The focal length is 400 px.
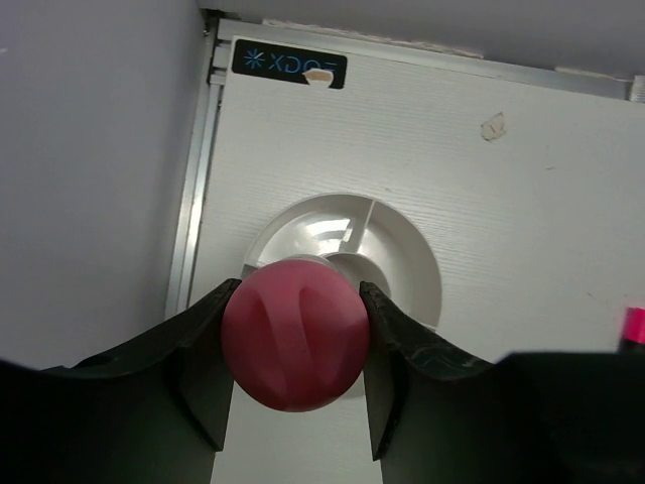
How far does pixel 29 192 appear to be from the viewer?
0.19 m

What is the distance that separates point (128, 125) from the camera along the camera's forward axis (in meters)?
0.29

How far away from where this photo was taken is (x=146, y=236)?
1.148ft

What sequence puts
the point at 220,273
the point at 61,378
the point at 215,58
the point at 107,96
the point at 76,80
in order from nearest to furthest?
the point at 61,378 → the point at 76,80 → the point at 107,96 → the point at 220,273 → the point at 215,58

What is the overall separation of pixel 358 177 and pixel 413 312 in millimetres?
138

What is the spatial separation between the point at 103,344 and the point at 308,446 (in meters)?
0.21

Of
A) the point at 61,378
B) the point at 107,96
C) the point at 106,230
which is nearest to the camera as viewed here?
the point at 61,378

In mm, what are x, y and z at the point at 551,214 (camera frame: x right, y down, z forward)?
(236, -31, 391)

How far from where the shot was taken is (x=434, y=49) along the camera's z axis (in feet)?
1.35

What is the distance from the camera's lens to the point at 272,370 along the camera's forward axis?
0.10 meters

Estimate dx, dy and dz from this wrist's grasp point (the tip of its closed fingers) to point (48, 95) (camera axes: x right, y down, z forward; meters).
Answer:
(-0.129, -0.093, 0.048)

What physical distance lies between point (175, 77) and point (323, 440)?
367mm

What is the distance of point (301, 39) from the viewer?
0.40 meters

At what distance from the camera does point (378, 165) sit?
386 millimetres

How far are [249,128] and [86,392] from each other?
1.184 feet

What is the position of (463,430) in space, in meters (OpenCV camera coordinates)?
(0.019, 0.023, 0.050)

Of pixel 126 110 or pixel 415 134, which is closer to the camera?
pixel 126 110

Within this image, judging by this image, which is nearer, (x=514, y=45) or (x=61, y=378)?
(x=61, y=378)

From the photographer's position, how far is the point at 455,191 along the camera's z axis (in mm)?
388

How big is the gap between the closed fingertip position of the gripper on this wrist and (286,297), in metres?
0.04

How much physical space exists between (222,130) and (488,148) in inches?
10.33

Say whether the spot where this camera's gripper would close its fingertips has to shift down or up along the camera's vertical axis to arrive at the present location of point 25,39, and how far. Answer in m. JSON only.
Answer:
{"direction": "up", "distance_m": 0.110}

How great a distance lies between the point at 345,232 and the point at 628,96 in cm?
34.4

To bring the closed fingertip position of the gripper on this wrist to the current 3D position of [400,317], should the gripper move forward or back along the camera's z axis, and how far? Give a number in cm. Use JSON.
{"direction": "back", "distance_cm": 4.5}

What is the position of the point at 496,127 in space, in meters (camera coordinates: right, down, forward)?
(0.181, -0.118, 0.392)

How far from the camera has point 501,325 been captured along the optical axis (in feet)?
1.26

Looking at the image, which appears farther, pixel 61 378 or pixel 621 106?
pixel 621 106
